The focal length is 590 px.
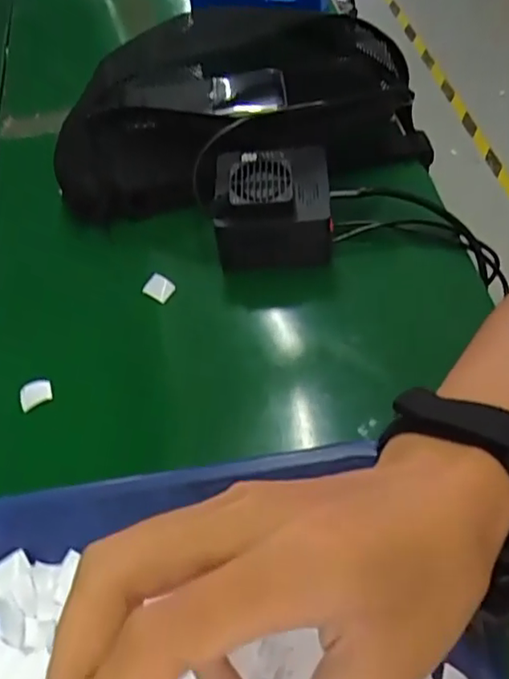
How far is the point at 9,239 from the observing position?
1.851 ft

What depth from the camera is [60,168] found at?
429 millimetres

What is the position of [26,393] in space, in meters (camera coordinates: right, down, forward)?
(-0.143, 0.034, 0.373)

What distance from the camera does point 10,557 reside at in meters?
0.304

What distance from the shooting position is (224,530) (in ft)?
0.566

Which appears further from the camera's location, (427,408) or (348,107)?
(348,107)

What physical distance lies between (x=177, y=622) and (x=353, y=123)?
384 millimetres

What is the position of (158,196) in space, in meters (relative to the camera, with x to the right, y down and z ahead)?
(-0.074, -0.110, 0.453)

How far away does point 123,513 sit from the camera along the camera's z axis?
30.9 cm

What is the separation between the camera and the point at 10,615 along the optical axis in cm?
29.5

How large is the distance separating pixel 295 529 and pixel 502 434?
101 mm

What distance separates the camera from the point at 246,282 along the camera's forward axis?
42.4 centimetres

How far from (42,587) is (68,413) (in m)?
0.393

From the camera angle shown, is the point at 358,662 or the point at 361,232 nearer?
the point at 358,662

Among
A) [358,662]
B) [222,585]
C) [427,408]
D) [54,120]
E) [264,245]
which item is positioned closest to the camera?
[222,585]

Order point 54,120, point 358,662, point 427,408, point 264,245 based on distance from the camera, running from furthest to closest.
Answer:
1. point 54,120
2. point 264,245
3. point 427,408
4. point 358,662

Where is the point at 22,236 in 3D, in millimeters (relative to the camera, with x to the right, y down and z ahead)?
(-219, -98, 560)

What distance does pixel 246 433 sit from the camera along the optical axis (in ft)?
2.268

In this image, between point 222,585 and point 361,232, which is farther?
point 361,232

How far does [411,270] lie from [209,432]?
0.351m

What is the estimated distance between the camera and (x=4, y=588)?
297 millimetres

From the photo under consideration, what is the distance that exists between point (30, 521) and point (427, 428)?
8.01 inches
